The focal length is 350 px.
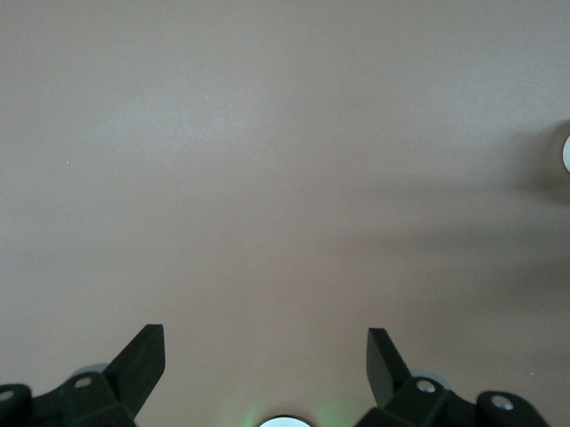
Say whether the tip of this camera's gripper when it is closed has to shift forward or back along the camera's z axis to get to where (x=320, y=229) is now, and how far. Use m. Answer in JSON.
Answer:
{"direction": "forward", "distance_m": 0.459}

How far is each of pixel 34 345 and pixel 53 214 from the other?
28.3 centimetres

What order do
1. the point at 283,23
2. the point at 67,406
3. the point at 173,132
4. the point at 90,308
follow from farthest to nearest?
the point at 90,308 > the point at 173,132 > the point at 283,23 > the point at 67,406

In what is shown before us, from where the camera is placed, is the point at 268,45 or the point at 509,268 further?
the point at 509,268

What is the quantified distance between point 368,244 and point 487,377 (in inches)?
13.91

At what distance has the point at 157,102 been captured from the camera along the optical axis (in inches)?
23.58

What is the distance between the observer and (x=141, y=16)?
575mm

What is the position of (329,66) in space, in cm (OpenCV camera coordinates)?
(6.9, -25.2, 57.3)

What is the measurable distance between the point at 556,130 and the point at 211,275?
2.132 feet

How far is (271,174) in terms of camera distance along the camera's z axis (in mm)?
610

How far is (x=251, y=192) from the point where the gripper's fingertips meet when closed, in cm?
46.9

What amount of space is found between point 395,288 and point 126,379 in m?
0.581

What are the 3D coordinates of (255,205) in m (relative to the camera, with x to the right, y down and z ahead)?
(-0.059, -0.021, 0.622)

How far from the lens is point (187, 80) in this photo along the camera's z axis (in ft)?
1.934

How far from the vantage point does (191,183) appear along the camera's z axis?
62.1cm

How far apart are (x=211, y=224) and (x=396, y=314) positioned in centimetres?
38.3

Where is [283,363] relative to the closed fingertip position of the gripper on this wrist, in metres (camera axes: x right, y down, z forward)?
(0.002, 0.225, 0.511)

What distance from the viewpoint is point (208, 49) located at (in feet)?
1.898

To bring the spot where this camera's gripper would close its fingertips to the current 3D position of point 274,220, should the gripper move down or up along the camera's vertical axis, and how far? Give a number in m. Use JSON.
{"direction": "up", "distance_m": 0.057}

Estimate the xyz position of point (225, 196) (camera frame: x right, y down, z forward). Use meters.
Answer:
(-0.112, -0.038, 0.622)

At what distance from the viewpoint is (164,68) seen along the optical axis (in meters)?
0.588

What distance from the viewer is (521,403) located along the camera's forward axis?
9.5 centimetres

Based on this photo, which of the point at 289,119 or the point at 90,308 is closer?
the point at 289,119

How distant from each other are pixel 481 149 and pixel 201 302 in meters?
0.574

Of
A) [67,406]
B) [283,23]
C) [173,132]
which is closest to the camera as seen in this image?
[67,406]

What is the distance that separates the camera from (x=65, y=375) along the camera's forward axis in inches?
27.84
